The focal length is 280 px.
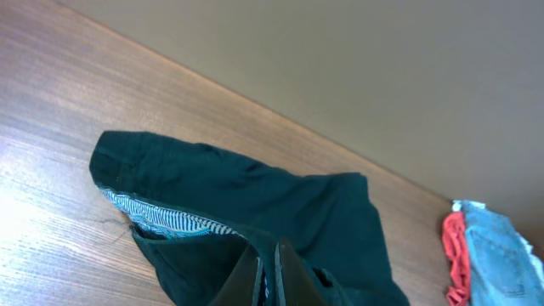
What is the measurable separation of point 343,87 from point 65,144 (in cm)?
45.7

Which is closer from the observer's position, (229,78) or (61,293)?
(61,293)

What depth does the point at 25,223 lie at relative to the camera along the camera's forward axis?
314 mm

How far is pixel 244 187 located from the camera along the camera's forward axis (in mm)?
454

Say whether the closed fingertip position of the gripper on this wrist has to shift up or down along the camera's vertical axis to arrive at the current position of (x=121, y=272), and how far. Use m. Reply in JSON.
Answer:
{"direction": "down", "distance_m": 0.110}

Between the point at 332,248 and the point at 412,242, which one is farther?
the point at 412,242

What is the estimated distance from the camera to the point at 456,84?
1.516 ft

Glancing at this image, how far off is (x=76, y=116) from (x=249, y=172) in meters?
0.274

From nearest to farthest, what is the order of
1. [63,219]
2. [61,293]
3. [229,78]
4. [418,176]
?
[61,293]
[63,219]
[229,78]
[418,176]

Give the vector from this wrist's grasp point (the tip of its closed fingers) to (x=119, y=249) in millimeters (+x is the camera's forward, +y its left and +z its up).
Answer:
(246, 190, -86)

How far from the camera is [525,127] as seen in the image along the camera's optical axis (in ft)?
1.631

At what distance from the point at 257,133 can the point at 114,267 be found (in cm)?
32.3

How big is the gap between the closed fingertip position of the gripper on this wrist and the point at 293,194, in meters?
0.398

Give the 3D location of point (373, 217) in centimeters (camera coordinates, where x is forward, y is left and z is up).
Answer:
(54.3, -19.9, -12.6)

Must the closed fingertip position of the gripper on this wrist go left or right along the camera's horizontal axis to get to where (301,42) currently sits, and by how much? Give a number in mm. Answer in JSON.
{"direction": "right", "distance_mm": 50}

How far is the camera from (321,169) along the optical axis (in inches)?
22.61

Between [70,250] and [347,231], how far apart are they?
0.414 meters

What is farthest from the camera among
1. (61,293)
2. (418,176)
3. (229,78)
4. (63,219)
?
(418,176)

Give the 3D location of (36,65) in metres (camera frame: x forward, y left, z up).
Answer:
(0.421, 0.365, 0.137)

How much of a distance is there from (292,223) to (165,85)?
34.0cm

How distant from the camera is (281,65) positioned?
0.508m

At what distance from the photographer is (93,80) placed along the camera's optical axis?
451 mm

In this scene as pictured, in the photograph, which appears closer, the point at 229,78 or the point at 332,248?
the point at 332,248

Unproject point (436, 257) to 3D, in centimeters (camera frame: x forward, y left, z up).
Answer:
(59.0, -35.4, -22.4)

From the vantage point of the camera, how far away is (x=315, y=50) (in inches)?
18.55

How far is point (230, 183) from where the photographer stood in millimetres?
445

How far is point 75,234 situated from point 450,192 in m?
0.783
